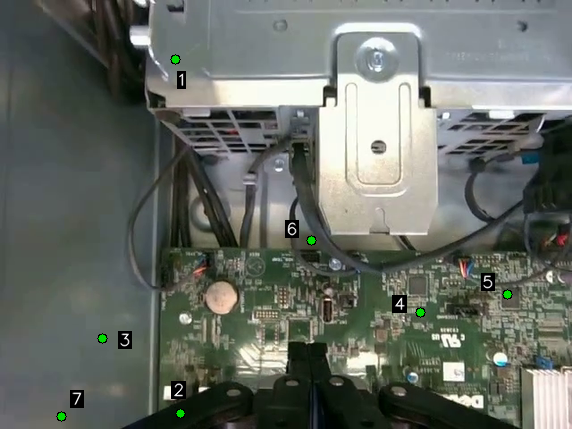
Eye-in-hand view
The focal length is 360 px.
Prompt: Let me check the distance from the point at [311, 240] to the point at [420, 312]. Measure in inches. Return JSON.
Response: {"value_in": 3.2}

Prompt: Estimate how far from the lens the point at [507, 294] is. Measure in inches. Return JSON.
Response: {"value_in": 8.6}

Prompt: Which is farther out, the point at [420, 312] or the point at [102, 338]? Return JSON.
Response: {"value": "point at [420, 312]"}

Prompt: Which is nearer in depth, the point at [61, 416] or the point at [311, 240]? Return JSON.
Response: {"value": "point at [61, 416]"}

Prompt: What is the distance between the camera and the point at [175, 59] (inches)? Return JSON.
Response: {"value_in": 5.9}

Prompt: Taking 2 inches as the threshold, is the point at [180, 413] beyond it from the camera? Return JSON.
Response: {"value": true}

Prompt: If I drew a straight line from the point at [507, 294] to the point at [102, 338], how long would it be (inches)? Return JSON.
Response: {"value_in": 9.1}

